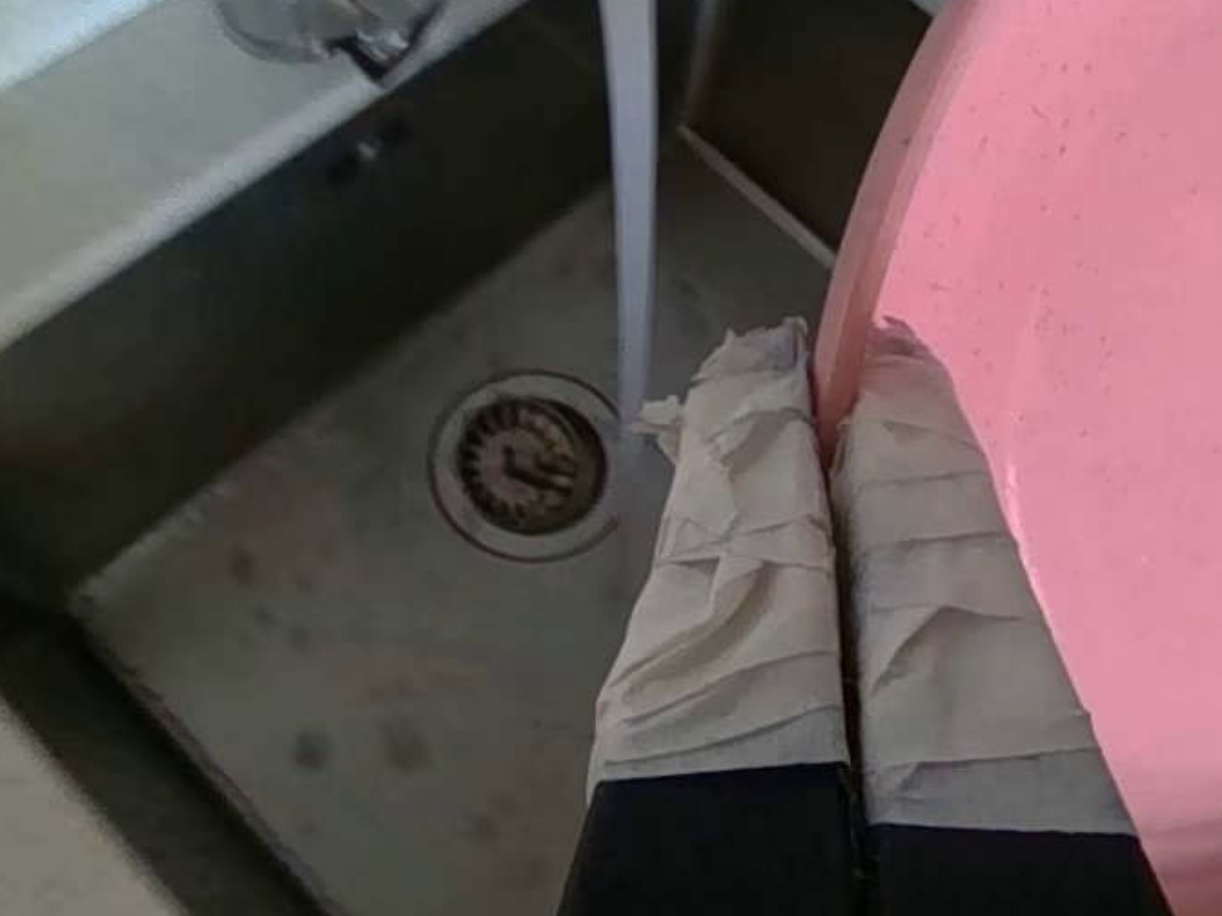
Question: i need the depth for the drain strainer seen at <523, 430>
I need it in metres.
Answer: 0.647 metres

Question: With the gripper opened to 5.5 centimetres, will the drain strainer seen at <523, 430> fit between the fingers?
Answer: nope

